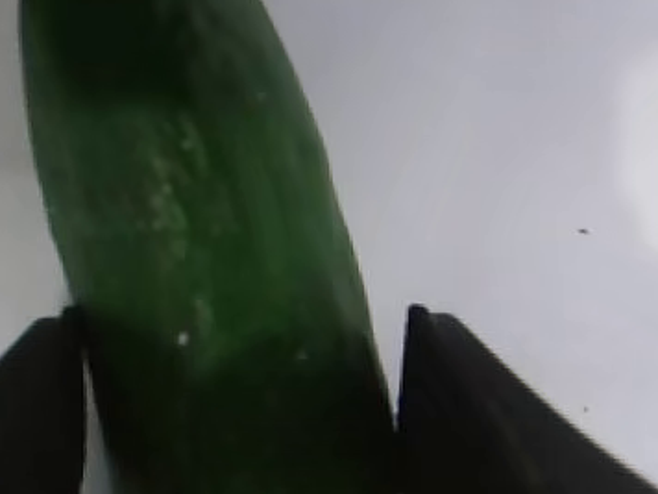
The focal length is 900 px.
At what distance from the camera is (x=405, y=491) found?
0.119 metres

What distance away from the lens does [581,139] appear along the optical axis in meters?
0.191

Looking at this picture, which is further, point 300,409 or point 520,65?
point 520,65

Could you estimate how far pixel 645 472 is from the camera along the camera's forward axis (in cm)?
20.8

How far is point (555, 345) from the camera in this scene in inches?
7.51

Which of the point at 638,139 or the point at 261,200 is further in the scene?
the point at 638,139

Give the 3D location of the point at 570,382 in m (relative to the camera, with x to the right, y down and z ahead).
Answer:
(0.049, 0.027, 0.194)

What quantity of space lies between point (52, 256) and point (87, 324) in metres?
0.027

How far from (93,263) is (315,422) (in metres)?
0.032

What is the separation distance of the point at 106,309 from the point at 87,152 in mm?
19

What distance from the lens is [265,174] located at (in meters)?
0.106

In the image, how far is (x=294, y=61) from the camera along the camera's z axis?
0.154 metres

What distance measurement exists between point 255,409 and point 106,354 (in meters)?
0.020

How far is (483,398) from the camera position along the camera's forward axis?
0.314ft

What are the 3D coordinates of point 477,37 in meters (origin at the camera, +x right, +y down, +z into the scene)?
(0.028, -0.040, 0.175)

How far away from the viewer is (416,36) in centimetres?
16.7

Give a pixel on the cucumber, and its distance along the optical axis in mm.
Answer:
(189,269), 103 mm
